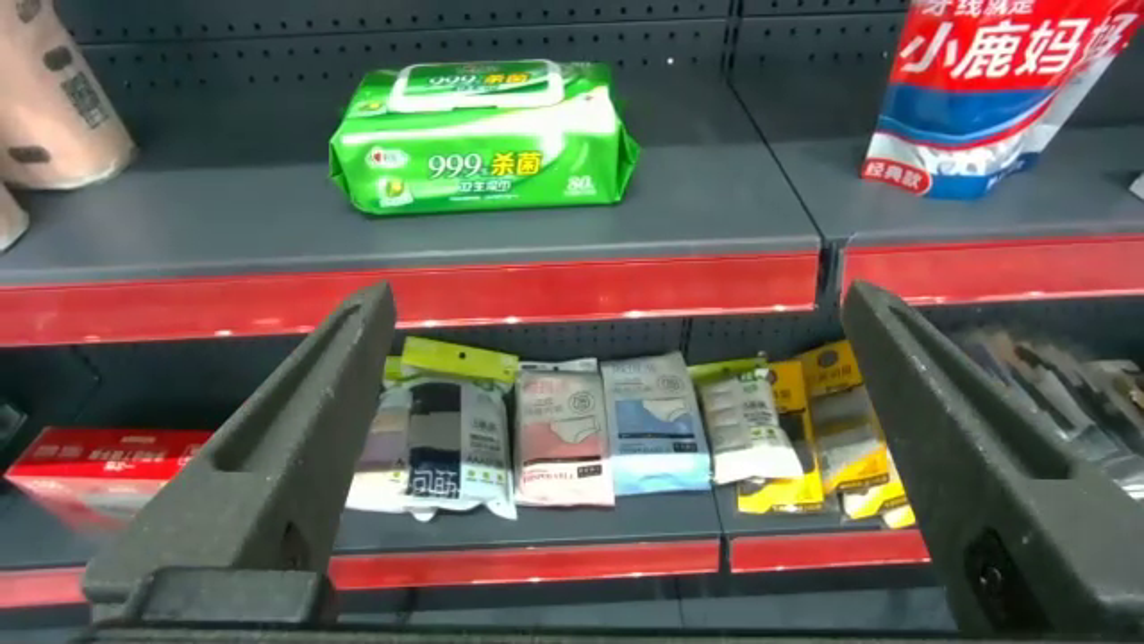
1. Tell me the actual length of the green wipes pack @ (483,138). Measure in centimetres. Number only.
18.8
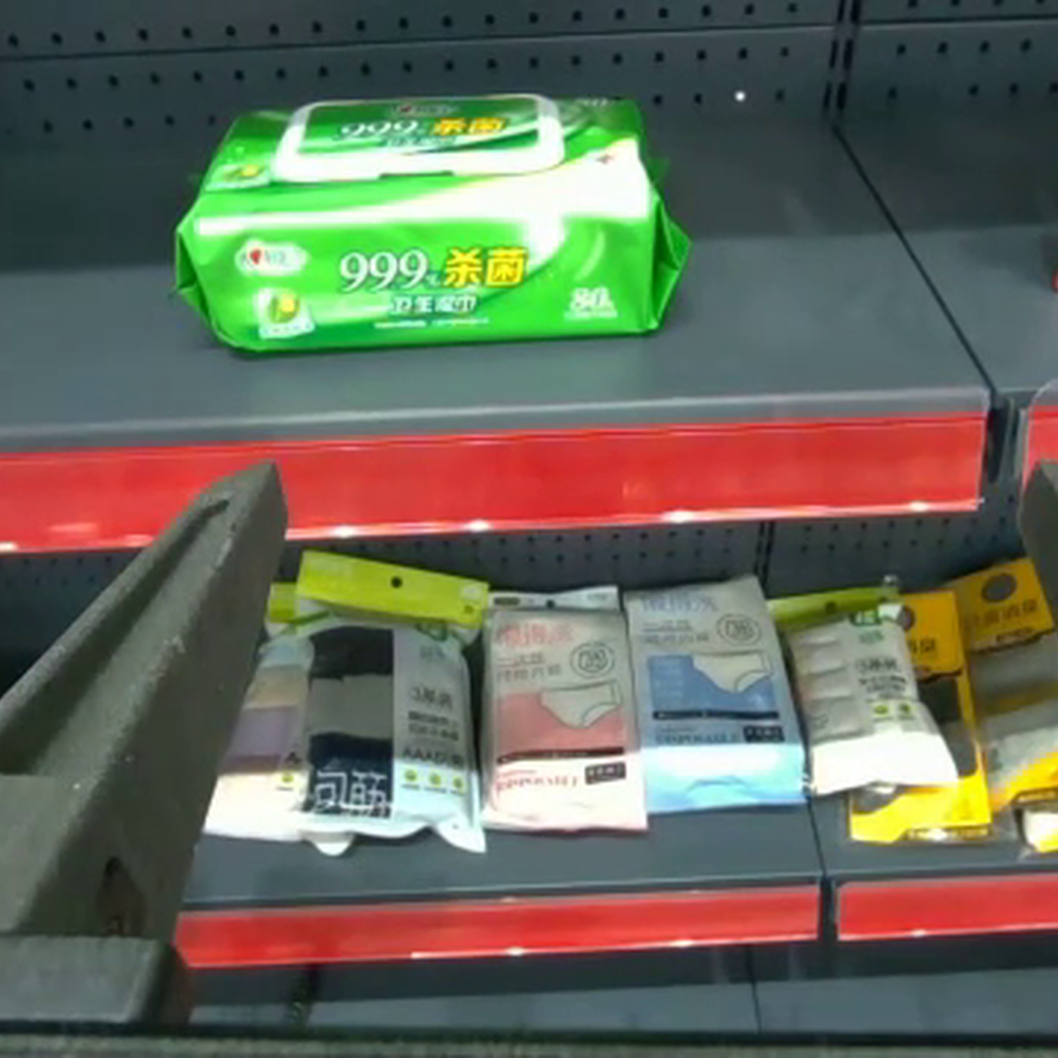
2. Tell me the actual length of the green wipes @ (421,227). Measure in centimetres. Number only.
18.9
